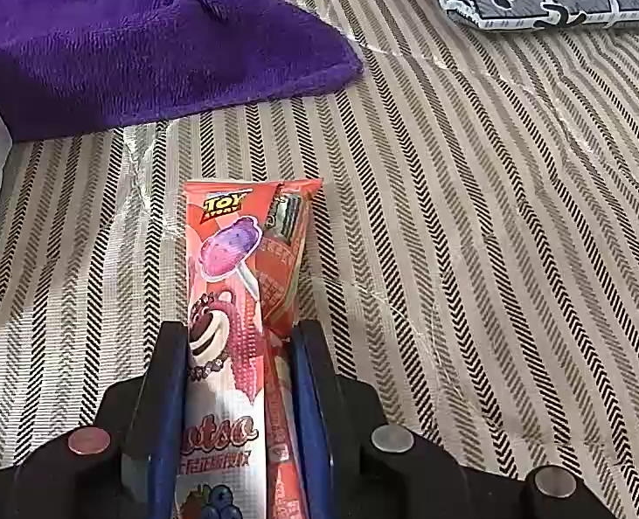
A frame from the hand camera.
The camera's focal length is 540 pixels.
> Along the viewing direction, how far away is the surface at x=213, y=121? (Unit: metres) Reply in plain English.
Looking through the camera, the surface at x=213, y=121 is about 0.174 m away.
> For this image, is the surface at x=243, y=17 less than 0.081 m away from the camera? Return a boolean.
False
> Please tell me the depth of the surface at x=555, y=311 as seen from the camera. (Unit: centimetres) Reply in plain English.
Relative to the camera, the surface at x=555, y=311 sits at a depth of 13.6 cm.
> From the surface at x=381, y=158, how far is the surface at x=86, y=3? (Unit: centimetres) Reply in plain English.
Measured in 3D, the distance from the surface at x=381, y=158 to the surface at x=86, y=3 is 16.2 cm.
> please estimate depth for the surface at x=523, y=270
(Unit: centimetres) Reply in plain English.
The depth of the surface at x=523, y=270 is 14.3 cm.
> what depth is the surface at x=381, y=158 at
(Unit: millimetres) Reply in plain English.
The distance between the lens and the surface at x=381, y=158 is 165 mm.
